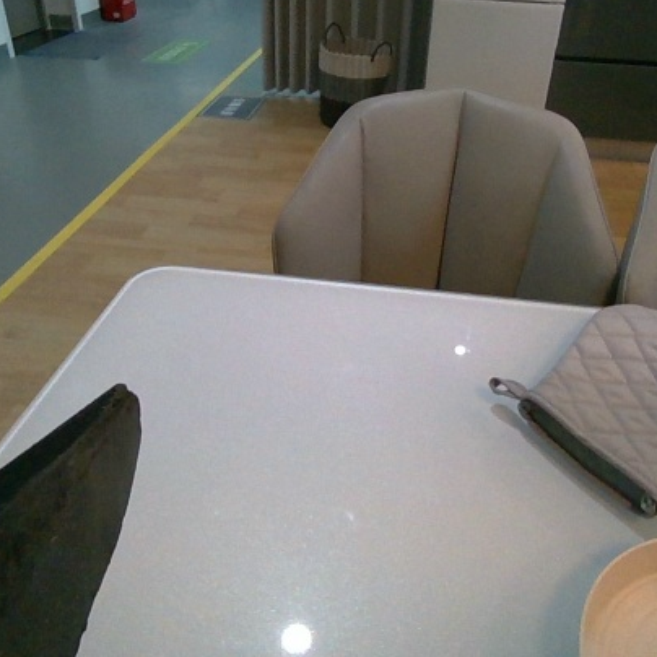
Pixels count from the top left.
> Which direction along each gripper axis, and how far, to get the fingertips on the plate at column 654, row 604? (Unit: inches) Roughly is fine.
Measured from the fingertips in the gripper's frame, the plate at column 654, row 604 lies 8in right, 13in down and 7in forward.
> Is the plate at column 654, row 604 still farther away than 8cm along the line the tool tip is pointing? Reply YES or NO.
YES
